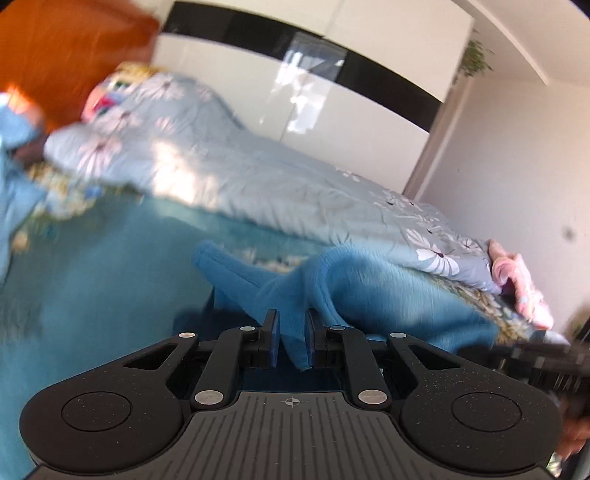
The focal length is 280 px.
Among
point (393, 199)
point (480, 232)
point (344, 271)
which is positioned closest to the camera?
point (344, 271)

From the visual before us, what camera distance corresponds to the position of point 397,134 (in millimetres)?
1809

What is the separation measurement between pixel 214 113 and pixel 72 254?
113.5 cm

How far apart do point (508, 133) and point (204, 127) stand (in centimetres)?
295.0

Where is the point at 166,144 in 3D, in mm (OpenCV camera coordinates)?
(-342, -294, 655)

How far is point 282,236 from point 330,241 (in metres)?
0.115

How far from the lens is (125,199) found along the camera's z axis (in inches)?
19.35

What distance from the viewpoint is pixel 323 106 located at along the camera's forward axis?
1673 millimetres

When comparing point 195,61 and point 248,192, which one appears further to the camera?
point 195,61

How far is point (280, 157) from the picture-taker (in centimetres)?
112.4

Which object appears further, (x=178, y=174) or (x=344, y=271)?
(x=178, y=174)

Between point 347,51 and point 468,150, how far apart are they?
2.121m

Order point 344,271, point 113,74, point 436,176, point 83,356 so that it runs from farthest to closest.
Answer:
point 436,176
point 113,74
point 83,356
point 344,271

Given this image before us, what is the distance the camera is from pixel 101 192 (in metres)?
0.476

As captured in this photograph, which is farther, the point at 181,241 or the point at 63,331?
the point at 181,241

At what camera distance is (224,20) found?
1.280 metres

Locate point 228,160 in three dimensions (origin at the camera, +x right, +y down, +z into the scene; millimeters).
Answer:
(-190, -272, 766)

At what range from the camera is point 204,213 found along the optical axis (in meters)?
0.566

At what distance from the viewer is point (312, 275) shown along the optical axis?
0.509 ft

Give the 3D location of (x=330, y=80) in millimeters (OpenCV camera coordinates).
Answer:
(257, -1158, 1578)

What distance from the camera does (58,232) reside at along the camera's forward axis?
1.077ft

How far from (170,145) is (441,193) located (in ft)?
10.814

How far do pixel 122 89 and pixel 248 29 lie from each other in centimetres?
107.9
